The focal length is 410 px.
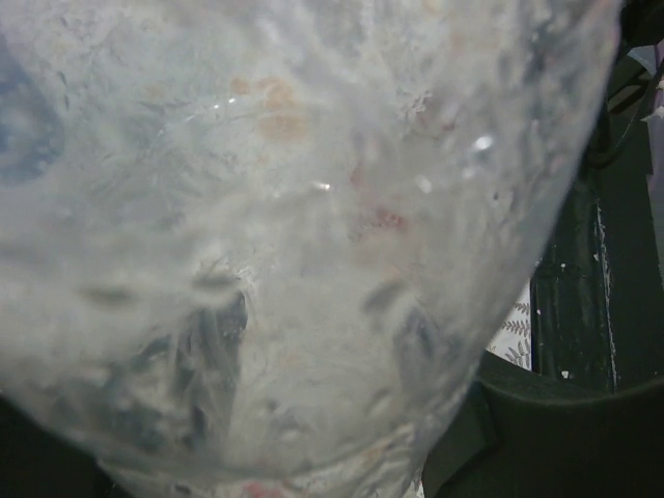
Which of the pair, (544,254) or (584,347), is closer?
(584,347)

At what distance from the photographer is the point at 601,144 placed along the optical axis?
397mm

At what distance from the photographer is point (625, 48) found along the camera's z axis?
364mm

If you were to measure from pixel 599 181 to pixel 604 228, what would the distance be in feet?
0.166

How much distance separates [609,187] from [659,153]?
8.0 cm

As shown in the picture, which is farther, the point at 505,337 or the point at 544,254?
the point at 544,254

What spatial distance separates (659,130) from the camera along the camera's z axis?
41.8 centimetres

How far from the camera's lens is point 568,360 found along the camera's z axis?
33.1 cm

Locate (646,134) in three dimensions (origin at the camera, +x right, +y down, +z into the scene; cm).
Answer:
(33.2, -12.2, 41.3)

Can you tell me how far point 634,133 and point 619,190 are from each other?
74 millimetres

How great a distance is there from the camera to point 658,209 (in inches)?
15.25

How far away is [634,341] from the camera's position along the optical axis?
13.38 inches

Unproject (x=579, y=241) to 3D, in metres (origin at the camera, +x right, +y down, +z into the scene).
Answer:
(0.233, -0.011, 0.367)

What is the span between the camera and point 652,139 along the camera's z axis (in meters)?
0.413

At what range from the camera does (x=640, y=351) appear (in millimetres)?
338

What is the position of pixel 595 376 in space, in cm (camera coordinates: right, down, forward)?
(22.2, 10.1, 32.9)

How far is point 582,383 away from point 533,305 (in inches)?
2.78

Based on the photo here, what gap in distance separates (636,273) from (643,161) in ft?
0.405

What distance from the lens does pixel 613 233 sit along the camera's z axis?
0.371 meters

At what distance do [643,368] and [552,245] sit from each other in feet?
0.402
